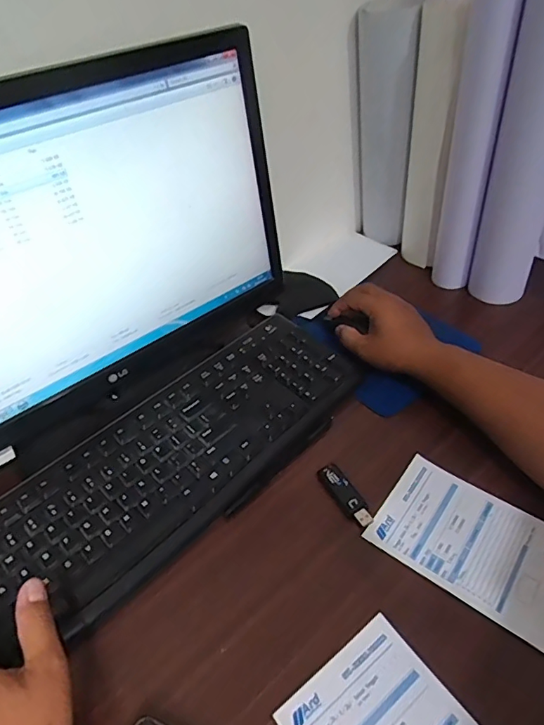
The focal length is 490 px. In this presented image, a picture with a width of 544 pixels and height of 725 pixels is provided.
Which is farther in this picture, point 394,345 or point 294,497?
point 394,345

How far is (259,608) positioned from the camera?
40.4cm

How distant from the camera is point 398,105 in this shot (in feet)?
2.176

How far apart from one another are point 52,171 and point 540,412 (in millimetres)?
460

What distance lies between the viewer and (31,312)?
0.421 m

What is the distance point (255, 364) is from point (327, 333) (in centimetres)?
10.3

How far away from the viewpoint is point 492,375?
48.5 centimetres

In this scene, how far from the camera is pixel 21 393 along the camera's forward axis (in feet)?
1.464

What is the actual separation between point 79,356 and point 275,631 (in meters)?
0.294

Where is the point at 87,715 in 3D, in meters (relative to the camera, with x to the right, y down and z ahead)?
(-0.128, 0.245, 0.351)

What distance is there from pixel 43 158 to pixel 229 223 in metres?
0.188

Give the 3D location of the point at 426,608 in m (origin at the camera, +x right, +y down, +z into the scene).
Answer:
(0.123, 0.196, 0.395)

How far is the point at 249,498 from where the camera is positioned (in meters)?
0.469

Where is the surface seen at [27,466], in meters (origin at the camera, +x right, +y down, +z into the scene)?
(-0.257, 0.109, 0.524)

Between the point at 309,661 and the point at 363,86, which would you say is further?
the point at 363,86

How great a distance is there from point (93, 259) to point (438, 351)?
1.177ft

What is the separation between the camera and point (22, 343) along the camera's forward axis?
1.404ft

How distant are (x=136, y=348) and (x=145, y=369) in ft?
0.336

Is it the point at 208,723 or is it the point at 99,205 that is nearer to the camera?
the point at 208,723

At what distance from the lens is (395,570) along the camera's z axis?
16.31 inches

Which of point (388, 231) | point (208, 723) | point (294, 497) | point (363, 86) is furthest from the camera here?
point (388, 231)

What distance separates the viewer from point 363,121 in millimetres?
708

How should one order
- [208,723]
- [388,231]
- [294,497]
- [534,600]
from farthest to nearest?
[388,231] > [294,497] > [534,600] > [208,723]
